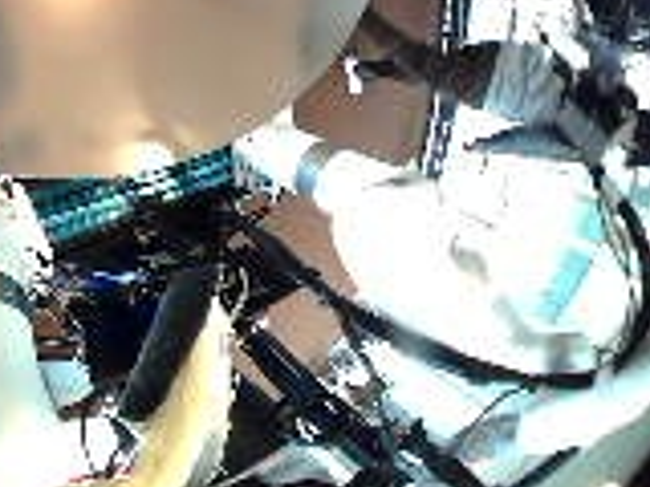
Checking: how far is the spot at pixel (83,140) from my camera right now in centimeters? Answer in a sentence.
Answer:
From the lens, the spot at pixel (83,140) is about 22.7 cm away.
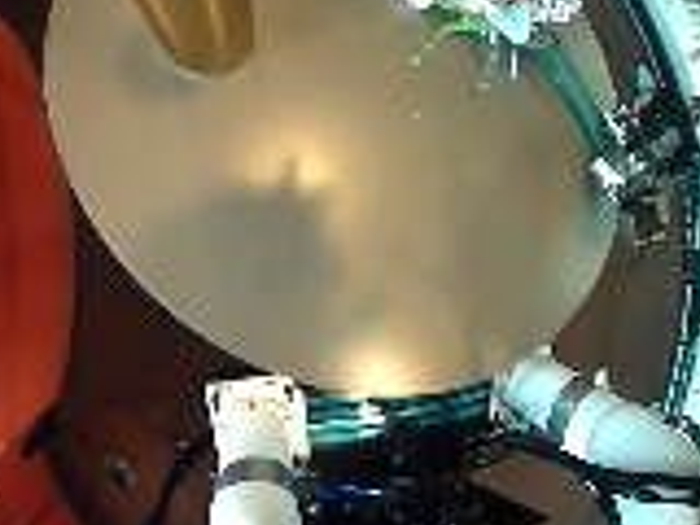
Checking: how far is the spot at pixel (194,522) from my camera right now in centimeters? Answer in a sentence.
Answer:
From the lens, the spot at pixel (194,522) is about 111.6 cm away.
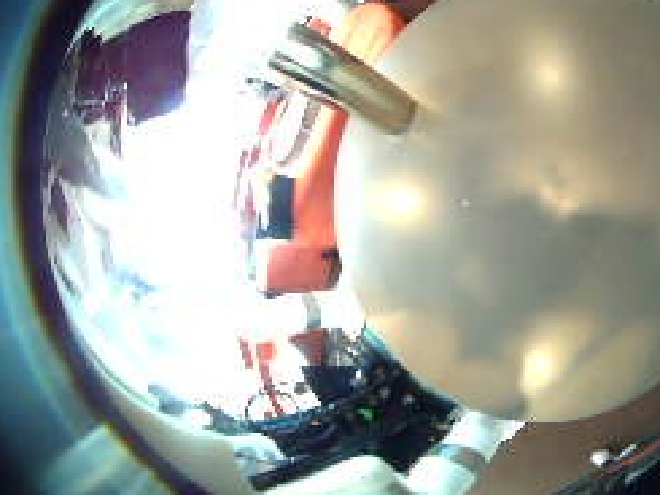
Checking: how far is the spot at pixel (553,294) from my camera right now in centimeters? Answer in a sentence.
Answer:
From the lens, the spot at pixel (553,294) is about 14.9 cm away.
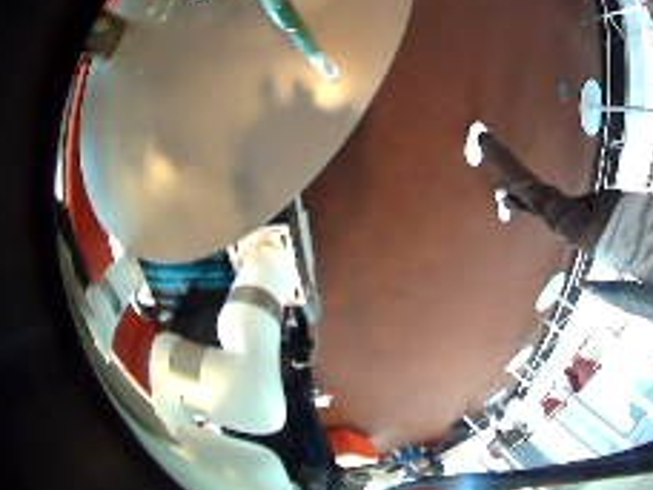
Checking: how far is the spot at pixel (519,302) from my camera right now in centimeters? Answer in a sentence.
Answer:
From the lens, the spot at pixel (519,302) is about 169.1 cm away.
